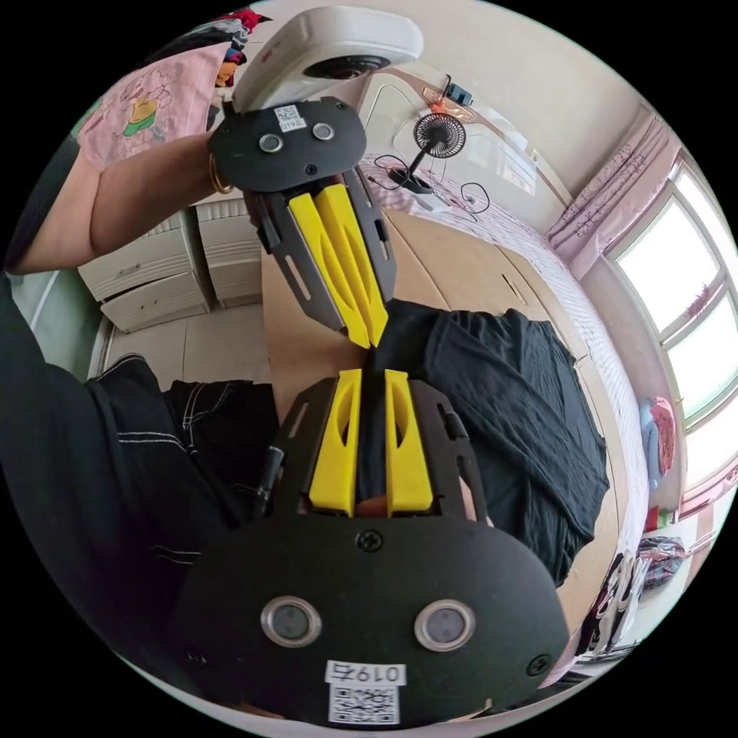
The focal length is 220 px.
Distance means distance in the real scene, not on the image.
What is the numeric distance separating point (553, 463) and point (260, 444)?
46.2 cm

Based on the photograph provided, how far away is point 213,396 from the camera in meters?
0.238

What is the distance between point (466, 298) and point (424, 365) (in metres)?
0.256

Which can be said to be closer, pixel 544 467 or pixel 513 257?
pixel 544 467

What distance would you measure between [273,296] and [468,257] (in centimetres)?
55.0

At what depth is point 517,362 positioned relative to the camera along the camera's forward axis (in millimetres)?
361

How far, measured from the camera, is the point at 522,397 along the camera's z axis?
1.043 feet

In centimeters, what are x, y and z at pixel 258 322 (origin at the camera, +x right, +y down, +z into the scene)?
(-61.2, -27.2, 106.0)

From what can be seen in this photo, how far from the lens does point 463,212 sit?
84.1cm

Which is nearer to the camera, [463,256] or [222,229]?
[463,256]

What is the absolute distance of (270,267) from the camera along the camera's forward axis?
0.983ft

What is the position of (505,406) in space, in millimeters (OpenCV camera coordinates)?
(207, 52, 295)

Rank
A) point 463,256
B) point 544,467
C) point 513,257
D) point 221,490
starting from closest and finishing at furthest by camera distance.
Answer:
1. point 221,490
2. point 544,467
3. point 463,256
4. point 513,257

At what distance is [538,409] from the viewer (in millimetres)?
323

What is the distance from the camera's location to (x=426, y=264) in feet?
1.401

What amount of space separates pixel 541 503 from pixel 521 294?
0.633 metres

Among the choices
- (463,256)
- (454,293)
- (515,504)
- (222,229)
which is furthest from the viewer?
(222,229)

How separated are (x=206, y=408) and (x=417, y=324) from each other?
0.313 metres

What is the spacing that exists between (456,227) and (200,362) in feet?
4.232

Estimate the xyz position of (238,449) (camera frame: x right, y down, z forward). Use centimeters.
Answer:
(-15.1, 8.7, 20.9)

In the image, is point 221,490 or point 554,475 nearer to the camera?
point 221,490

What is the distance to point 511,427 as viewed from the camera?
0.914 ft

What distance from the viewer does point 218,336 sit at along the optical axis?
0.962 metres
